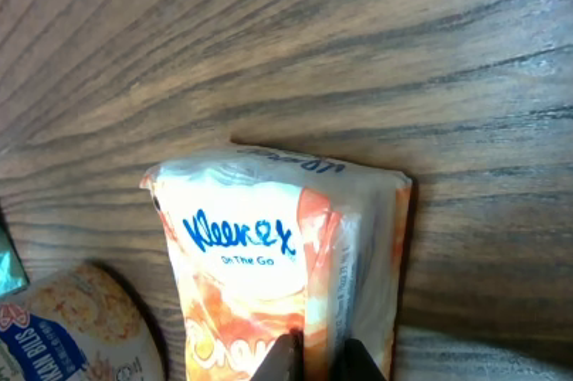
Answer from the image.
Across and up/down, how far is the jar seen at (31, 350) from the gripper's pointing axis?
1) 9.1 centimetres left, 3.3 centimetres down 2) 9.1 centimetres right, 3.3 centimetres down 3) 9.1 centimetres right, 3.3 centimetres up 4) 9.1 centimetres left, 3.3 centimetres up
1)
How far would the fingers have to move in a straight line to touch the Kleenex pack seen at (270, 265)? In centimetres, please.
2.3 centimetres
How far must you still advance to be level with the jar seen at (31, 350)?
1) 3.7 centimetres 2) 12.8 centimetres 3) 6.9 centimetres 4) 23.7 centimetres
1)
